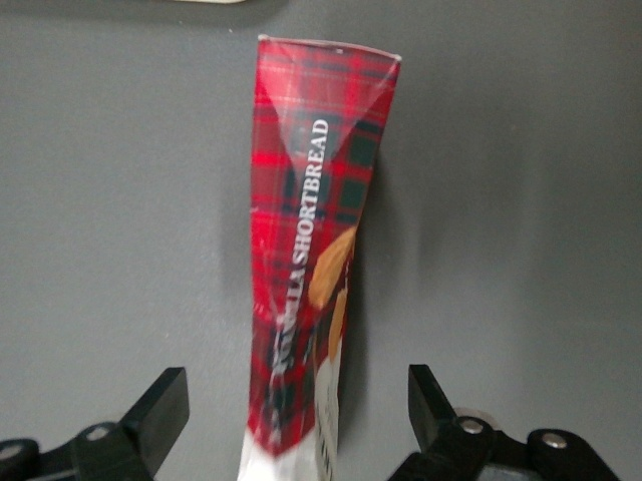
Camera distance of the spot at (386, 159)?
Around 210 millimetres.
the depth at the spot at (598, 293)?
Maybe 220 millimetres.
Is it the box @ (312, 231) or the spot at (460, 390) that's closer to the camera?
The box @ (312, 231) is closer.
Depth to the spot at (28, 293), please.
Maybe 220 millimetres.
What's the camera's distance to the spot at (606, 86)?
It's roughly 204 millimetres from the lens.
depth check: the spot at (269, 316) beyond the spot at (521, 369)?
Nope
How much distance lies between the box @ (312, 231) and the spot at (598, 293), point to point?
Straight line: 197 millimetres.
